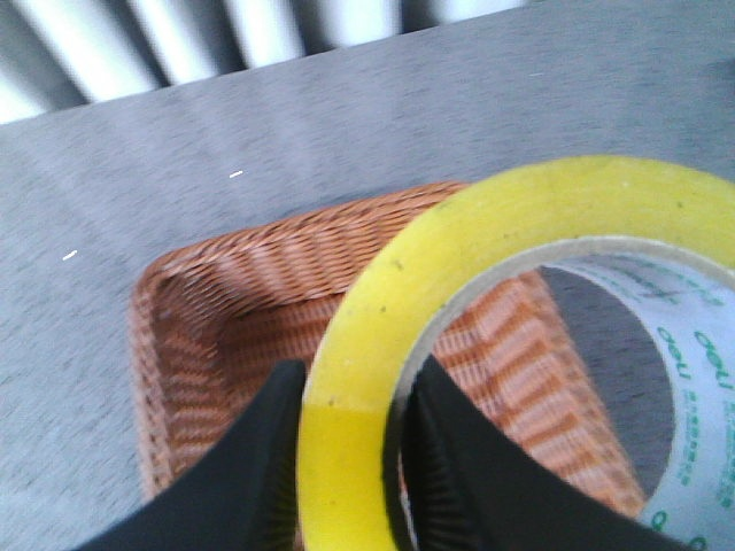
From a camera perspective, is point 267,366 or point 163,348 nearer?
point 163,348

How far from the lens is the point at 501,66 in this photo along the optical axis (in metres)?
0.502

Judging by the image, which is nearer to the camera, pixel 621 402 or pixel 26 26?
pixel 621 402

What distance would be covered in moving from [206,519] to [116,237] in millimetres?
423

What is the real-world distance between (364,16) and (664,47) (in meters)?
0.268

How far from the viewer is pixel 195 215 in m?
0.448

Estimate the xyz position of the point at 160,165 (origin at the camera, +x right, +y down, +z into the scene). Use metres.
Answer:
(-0.173, -0.070, 0.472)

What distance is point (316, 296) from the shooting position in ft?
1.307

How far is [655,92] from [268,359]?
38.9 centimetres

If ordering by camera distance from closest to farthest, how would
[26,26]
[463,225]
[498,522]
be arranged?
[498,522] < [463,225] < [26,26]

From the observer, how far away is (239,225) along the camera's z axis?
0.442 metres

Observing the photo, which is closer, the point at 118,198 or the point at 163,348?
the point at 163,348

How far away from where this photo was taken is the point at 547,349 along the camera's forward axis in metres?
0.324

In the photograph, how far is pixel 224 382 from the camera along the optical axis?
1.244 feet

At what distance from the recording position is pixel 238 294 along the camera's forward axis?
387mm

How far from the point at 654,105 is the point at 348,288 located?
30.6 centimetres

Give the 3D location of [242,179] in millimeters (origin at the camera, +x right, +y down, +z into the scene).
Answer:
(-103, -58, 461)

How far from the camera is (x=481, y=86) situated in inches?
19.42

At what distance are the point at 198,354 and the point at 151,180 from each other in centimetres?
17.0

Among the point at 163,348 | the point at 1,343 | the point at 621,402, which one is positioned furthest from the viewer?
the point at 1,343

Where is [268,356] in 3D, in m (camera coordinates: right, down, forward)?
(-0.068, 0.073, 0.385)

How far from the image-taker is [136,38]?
48.1 cm

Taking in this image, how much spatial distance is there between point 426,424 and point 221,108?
45.7cm
